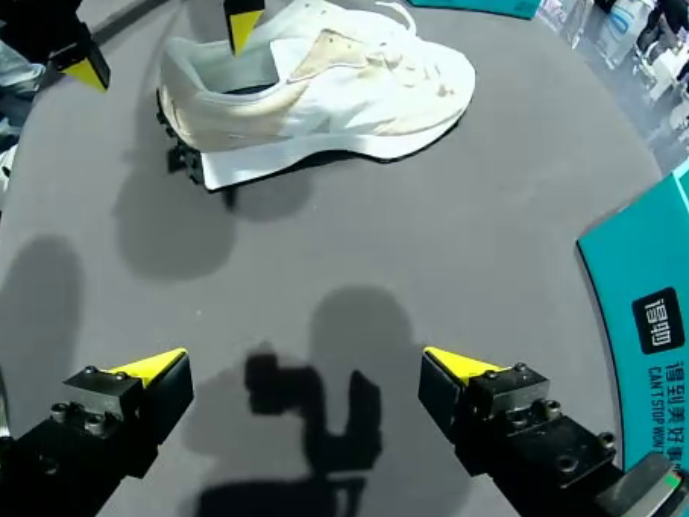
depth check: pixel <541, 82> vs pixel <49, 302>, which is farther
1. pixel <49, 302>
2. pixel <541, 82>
2.
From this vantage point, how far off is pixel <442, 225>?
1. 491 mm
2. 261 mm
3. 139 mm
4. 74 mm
2.
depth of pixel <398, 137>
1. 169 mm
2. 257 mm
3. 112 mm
2.
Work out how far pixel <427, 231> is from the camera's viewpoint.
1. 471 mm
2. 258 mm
2.
